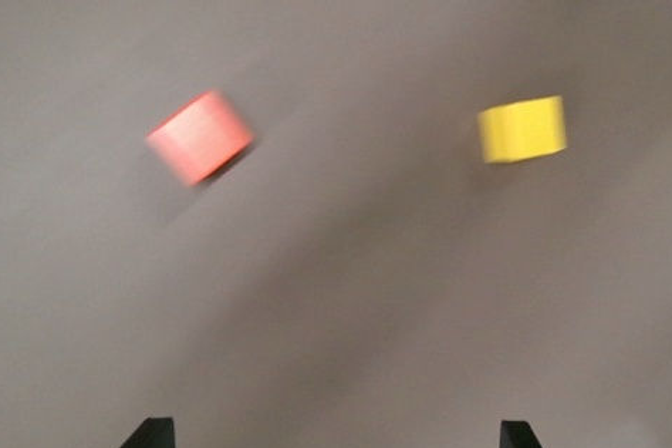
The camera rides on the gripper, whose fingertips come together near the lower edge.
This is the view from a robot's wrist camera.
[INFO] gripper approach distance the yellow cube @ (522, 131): 36 cm
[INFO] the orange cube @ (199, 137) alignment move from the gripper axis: Left 12 cm; up 10 cm
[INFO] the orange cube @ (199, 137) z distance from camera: 41 cm
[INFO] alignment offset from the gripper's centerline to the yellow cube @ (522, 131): Right 15 cm; up 12 cm
